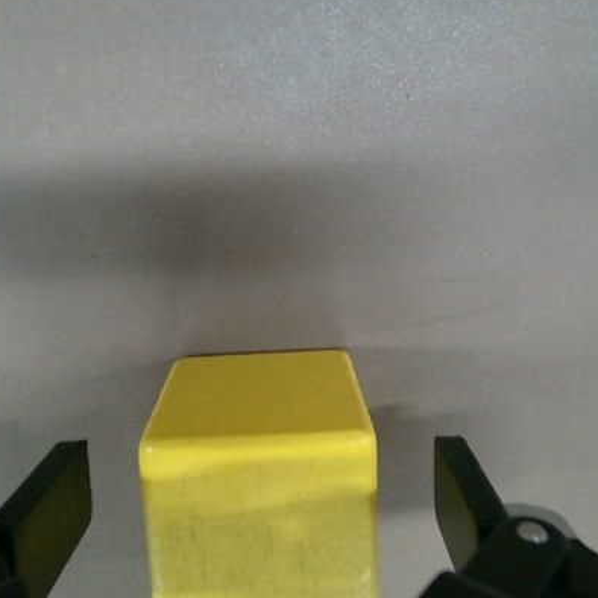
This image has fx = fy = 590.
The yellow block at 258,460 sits 5 cm from the gripper's fingertips.
